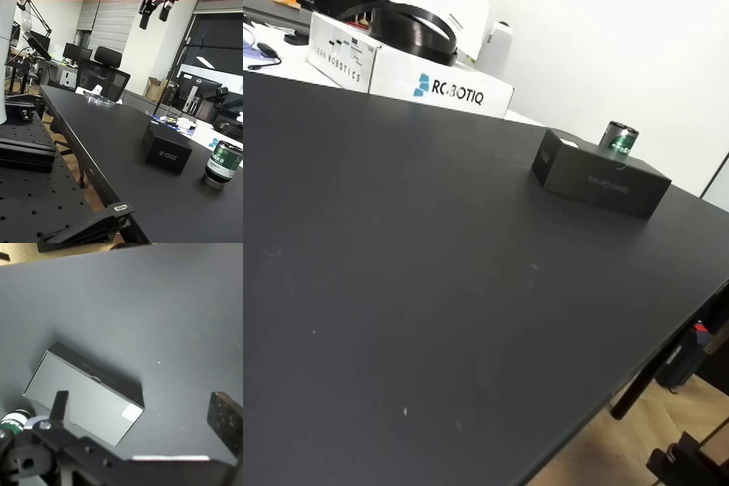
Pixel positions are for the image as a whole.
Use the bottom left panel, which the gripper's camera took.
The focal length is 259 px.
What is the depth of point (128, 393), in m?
0.479
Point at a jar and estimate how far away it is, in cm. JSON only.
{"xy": [12, 421], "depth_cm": 49.9}
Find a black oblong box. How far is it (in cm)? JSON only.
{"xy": [80, 391], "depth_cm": 45.6}
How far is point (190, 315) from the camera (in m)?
0.471
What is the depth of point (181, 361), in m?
0.501
